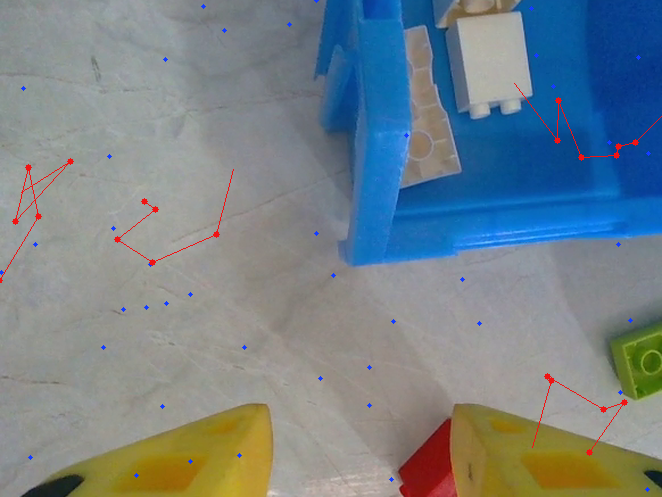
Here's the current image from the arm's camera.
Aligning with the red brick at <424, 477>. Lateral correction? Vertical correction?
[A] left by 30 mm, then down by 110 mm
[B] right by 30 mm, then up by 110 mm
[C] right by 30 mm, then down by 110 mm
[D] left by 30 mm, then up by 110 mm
C
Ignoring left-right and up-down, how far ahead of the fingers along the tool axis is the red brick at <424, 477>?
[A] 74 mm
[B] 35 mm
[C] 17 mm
A
